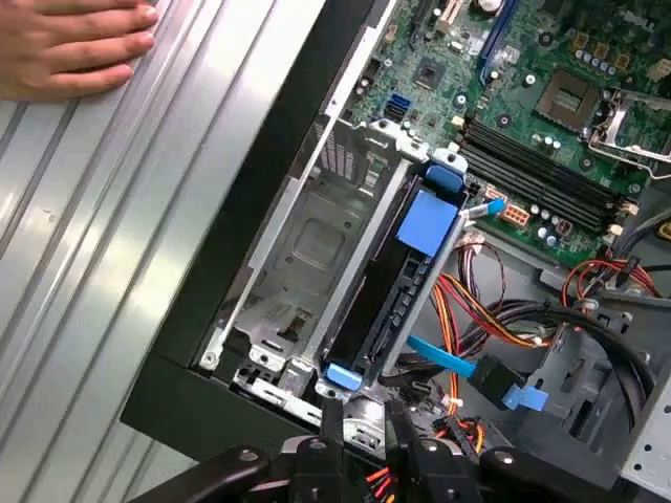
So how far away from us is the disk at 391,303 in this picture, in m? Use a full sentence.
The camera sees the disk at 391,303 at a depth of 0.199 m.
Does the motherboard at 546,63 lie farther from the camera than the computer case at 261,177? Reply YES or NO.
YES
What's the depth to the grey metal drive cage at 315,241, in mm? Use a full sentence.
The grey metal drive cage at 315,241 sits 350 mm from the camera.
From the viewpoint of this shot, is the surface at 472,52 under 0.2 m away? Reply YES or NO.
NO
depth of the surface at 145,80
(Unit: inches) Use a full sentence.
From the lens, the surface at 145,80 is about 14.0 in away.
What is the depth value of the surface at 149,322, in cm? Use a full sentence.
The range from the camera to the surface at 149,322 is 35.8 cm.
